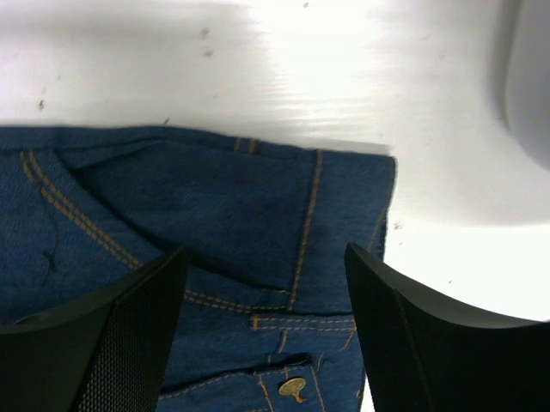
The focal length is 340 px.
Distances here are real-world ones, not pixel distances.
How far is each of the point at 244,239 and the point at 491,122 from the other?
0.143 m

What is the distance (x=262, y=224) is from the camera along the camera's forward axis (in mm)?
171

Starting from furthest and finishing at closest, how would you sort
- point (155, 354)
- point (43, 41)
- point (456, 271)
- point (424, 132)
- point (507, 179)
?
point (456, 271), point (507, 179), point (424, 132), point (43, 41), point (155, 354)

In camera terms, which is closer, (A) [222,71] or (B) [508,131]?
(A) [222,71]

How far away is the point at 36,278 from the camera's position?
0.173m

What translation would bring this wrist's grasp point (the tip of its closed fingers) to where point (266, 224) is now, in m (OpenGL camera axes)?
(0.000, 0.012, -0.022)

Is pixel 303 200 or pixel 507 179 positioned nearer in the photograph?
pixel 303 200

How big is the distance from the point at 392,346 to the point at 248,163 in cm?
10.2

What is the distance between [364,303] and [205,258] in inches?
3.48

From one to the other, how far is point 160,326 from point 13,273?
0.111 m

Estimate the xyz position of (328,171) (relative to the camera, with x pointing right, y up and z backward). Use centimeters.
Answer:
(2.6, 1.9, -16.9)

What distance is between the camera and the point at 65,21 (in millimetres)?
131

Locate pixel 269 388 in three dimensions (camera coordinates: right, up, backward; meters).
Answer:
(-0.005, -0.127, -0.237)

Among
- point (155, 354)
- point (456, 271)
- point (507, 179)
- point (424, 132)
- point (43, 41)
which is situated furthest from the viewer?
point (456, 271)

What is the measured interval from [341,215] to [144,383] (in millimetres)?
114

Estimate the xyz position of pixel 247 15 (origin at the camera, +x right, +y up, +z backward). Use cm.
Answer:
(-1.2, 8.0, -13.9)

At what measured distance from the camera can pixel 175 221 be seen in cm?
16.6

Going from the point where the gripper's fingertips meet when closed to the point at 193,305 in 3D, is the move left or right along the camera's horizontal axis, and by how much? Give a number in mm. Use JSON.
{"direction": "left", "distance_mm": 38}

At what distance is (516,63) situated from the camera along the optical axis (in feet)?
0.491

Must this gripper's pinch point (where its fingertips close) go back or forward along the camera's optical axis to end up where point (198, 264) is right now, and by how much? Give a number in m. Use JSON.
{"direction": "forward", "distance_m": 0.025}

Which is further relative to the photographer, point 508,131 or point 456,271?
point 456,271

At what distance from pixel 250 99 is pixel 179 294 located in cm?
9.1

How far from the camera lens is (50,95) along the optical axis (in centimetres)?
14.3

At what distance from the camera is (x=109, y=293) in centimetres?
9.3

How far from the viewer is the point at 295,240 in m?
0.173

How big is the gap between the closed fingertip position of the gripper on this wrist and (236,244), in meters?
0.028

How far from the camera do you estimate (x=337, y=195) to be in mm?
171
